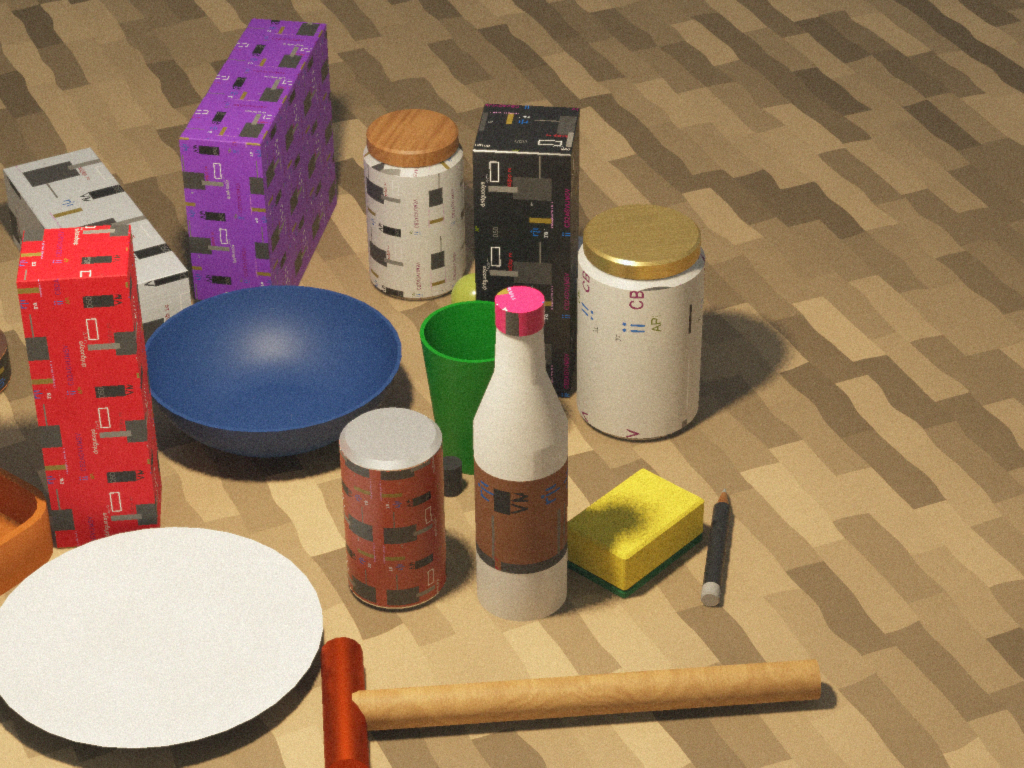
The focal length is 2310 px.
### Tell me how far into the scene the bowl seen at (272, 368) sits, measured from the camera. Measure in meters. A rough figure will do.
Approx. 1.7 m

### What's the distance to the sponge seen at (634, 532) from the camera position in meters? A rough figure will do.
Approx. 1.5 m

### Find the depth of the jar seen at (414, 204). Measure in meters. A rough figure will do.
Approx. 1.8 m

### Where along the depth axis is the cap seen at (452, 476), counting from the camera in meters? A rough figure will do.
Approx. 1.6 m

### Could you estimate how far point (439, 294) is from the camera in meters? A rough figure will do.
Approx. 1.8 m

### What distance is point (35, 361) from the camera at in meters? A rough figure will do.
Approx. 1.5 m

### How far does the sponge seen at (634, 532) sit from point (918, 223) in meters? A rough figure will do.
Approx. 0.5 m

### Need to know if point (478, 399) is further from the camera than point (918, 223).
Nope

